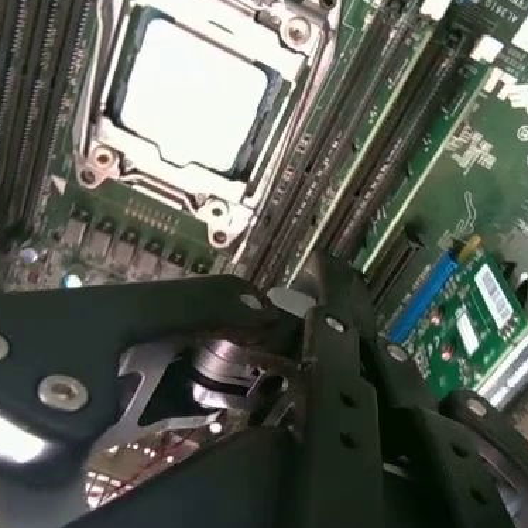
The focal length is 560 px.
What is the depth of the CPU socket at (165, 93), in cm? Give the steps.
Physical size: about 7.8 cm
Edge pixels: (86, 78), (304, 121)
Size in pixels = sqrt((304 - 86)^2 + (121 - 78)^2) = 222 px
Distance = focal length * physical size / size in pixels = 560 * 7.8 / 222 = 19.7 cm
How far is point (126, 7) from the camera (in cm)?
18.2
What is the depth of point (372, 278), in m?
0.232
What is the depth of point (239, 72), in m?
0.189
